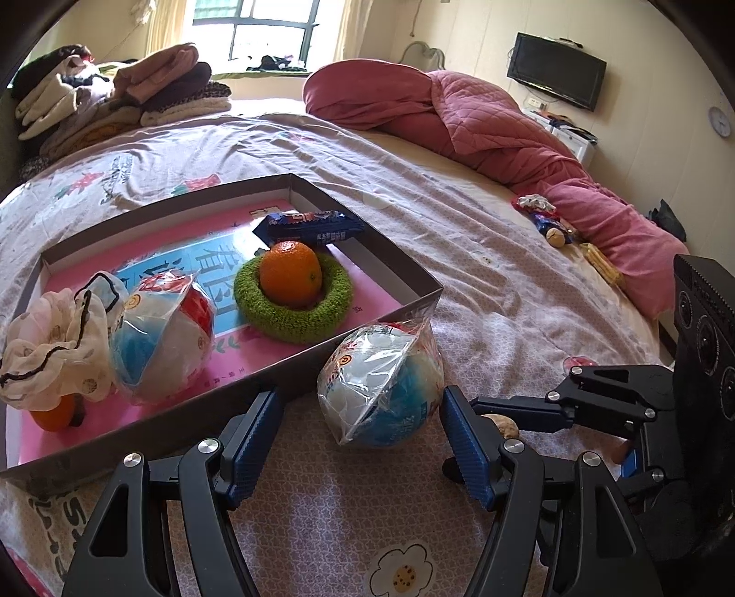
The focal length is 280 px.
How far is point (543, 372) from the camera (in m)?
0.17
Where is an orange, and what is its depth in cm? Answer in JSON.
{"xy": [290, 273], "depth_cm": 15.8}
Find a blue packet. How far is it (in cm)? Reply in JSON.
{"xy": [317, 227], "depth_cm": 18.4}
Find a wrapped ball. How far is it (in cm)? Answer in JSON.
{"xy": [161, 340], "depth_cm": 9.2}
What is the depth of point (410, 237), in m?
0.28
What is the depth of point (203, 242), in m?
0.22
